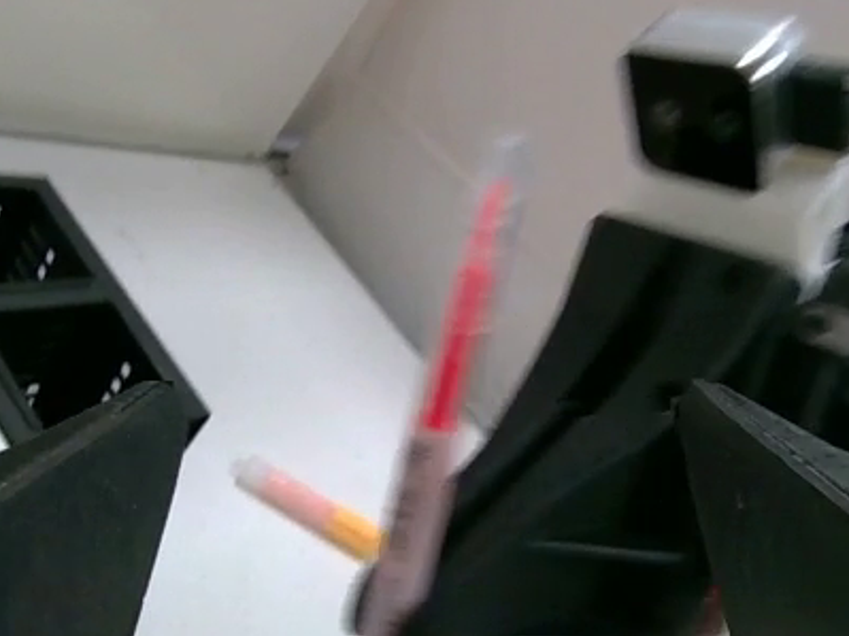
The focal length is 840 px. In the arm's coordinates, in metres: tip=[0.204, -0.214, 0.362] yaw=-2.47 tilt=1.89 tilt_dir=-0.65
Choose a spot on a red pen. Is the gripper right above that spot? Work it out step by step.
Red pen: at (403, 573)
Where the gripper would land: (430, 398)
Gap right in the picture: about 0.017 m (measured parallel to the ground, though from here the point appears left of the landing spot)
Gap up in the picture: about -0.008 m
Picture right, in the arm's axes = (cos(yaw), sin(yaw)) = (cos(-2.47), sin(-2.47)) = (-0.783, -0.622)
Picture up, in the arm's axes = (-sin(yaw), cos(yaw)) = (0.622, -0.783)
Move = gap right * picture right + gap up * picture up = 0.017 * (-0.783, -0.622) + (-0.008) * (0.622, -0.783) = (-0.018, -0.004) m
Target = tip + move = (0.204, -0.214) + (-0.018, -0.004) = (0.186, -0.218) m
Length of the move = sqrt((-0.018)^2 + (-0.004)^2) = 0.018 m
Lined up (within 0.02 m)? 0.018 < 0.02, so yes
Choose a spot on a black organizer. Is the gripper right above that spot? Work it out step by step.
Black organizer: at (43, 328)
Where the gripper would land: (430, 398)
Gap right in the picture: about -0.098 m
Gap up in the picture: about 0.253 m
Picture right, in the arm's axes = (cos(yaw), sin(yaw)) = (cos(-2.47), sin(-2.47)) = (-0.783, -0.622)
Picture up, in the arm's axes = (-sin(yaw), cos(yaw)) = (0.622, -0.783)
Move = gap right * picture right + gap up * picture up = -0.098 * (-0.783, -0.622) + 0.253 * (0.622, -0.783) = (0.234, -0.137) m
Target = tip + move = (0.204, -0.214) + (0.234, -0.137) = (0.438, -0.351) m
Length of the move = sqrt(0.234^2 + (-0.137)^2) = 0.271 m
Lined up (within 0.02 m)? 0.271 >= 0.02, so no
